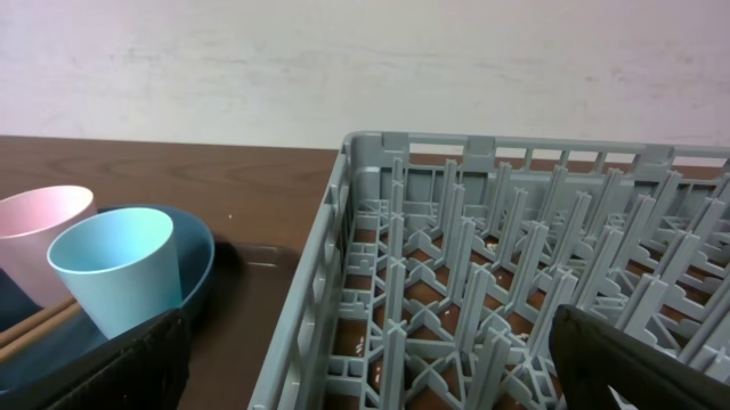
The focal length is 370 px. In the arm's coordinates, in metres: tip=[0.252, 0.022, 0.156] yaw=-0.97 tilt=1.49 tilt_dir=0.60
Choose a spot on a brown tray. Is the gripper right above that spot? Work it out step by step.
Brown tray: pixel (234, 325)
Going straight down, the gripper lands: below the picture
Offset right in the picture ≈ -0.106 m
Offset up in the picture ≈ 0.149 m
Picture right, in the arm's axes = (cos(yaw), sin(yaw)) = (cos(-0.97), sin(-0.97)) = (0.565, -0.825)
Picture up, in the arm's axes = (-sin(yaw), cos(yaw)) = (0.825, 0.565)
Move = offset right · picture right + offset up · picture up = -0.106 · (0.565, -0.825) + 0.149 · (0.825, 0.565) = (0.063, 0.172) m
Goal = tip + move = (0.252, 0.022) + (0.063, 0.172) = (0.315, 0.194) m
Distance to move = √(0.063² + 0.172²) = 0.183 m
Lined up (within 0.02 m)? 0.183 ≥ 0.02, so no
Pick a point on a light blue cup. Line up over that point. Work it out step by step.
Light blue cup: pixel (112, 256)
Going straight down, the gripper lands: below the picture
Offset right in the picture ≈ -0.195 m
Offset up in the picture ≈ 0.161 m
Picture right, in the arm's axes = (cos(yaw), sin(yaw)) = (cos(-0.97), sin(-0.97)) = (0.565, -0.825)
Picture up, in the arm's axes = (-sin(yaw), cos(yaw)) = (0.825, 0.565)
Move = offset right · picture right + offset up · picture up = -0.195 · (0.565, -0.825) + 0.161 · (0.825, 0.565) = (0.023, 0.252) m
Goal = tip + move = (0.252, 0.022) + (0.023, 0.252) = (0.275, 0.274) m
Distance to move = √(0.023² + 0.252²) = 0.253 m
Already lined up (within 0.02 m)? 0.253 ≥ 0.02, so no
